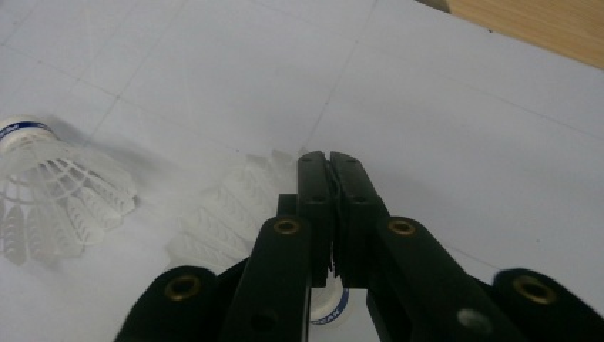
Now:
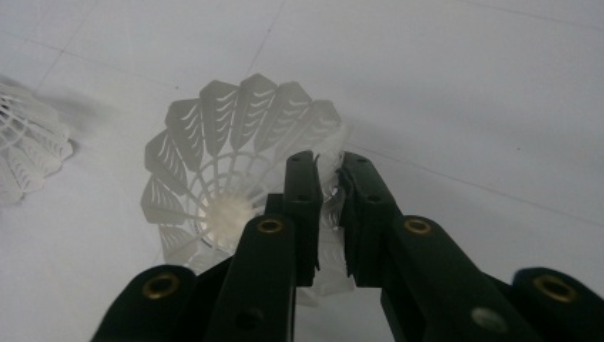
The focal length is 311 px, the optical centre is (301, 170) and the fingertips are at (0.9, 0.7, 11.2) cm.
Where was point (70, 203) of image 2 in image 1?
[133, 259]
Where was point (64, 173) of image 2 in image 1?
[126, 227]
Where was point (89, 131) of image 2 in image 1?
[149, 186]
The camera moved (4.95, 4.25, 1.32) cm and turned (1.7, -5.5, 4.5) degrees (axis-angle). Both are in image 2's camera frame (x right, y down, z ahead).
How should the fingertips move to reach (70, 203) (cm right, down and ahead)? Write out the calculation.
Same point in image 1: (133, 259)
Lens distortion: small
Without the rotation = (133, 259) rotated by (-1.7, 5.5, -4.5) degrees = (176, 276)
Parallax in x = 176 - 70 = 106 px
Pixels from centre = 176 - 301 = -125 px
Depth = (focal length * move right - pixels from centre * move ahead) / parallax = (311 * 4.95 - (-125) * 1.32) / 106 = (1539.45 - (-165)) / 106 = 1704.45 / 106 = 16.1 cm
Right of the camera = (x - centre x) * depth / focal length = (70 - 301) * 16.1 / 311 = -12.0 cm
Down from the camera = (y - centre y) * depth / focal length = (203 - 170) * 16.1 / 311 = 1.7 cm
From the fingertips = (right, down, depth) - fingertips = (-12.0, 1.7, 16.1) - (0.9, 0.7, 11.2) = (-12.9, 1.0, 4.9) cm
Would closing now pinch that exact spot? no
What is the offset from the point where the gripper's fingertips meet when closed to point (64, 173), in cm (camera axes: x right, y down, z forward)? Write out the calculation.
Same point in image 1: (126, 227)
Lens distortion: small
Without the rotation = (126, 227) rotated by (-1.7, 5.5, -4.5) degrees = (167, 246)
Parallax in x = 167 - 64 = 103 px
Pixels from centre = 167 - 301 = -134 px
Depth = (focal length * move right - pixels from centre * move ahead) / parallax = (311 * 4.95 - (-134) * 1.32) / 103 = (1539.45 - (-176.88)) / 103 = 1716.33 / 103 = 16.7 cm
Right of the camera ~ -12.9 cm
Down from the camera ~ 0.1 cm
From the fingertips = (right, down, depth) - fingertips = (-12.9, 0.1, 16.7) - (0.9, 0.7, 11.2) = (-13.8, -0.6, 5.5) cm
Would closing now pinch that exact spot? no
